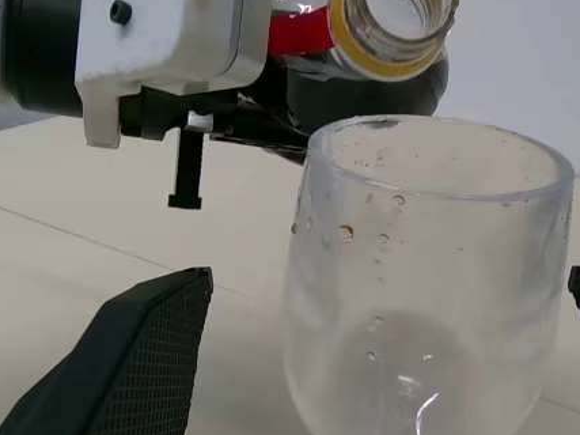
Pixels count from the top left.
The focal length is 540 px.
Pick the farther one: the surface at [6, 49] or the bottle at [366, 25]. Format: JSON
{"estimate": "surface at [6, 49]"}
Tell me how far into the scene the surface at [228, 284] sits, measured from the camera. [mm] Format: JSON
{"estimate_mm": 383}
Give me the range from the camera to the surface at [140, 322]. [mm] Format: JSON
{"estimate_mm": 73}
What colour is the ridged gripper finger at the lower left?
Black
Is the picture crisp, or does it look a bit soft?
A bit soft
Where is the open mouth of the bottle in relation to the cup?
The bottle's open mouth is above the cup.
